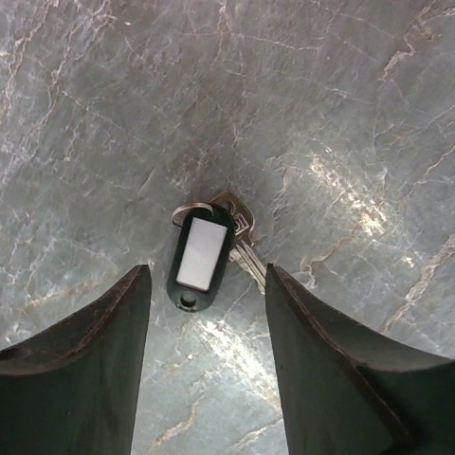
forward gap from fingertips along the approach axis to the black key tag	2.6 cm
